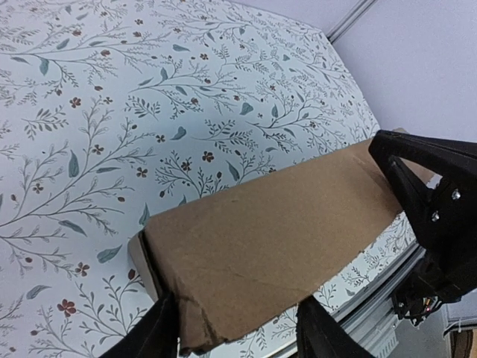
Q1. my fingertips and the sheet located at <143, 107>, less than 440 mm apart?
A1. Yes

Q2. Are my finger tips less than 12 mm off from the cardboard located at <241, 253>?
A2. No

